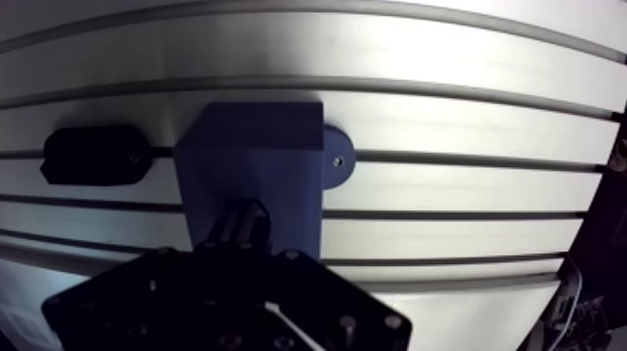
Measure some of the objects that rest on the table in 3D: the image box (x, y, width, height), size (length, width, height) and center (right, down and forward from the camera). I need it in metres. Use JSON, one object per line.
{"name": "black plastic part", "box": [41, 125, 111, 61], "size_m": [0.101, 0.041, 0.021], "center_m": [-0.166, -0.016, 0.234]}

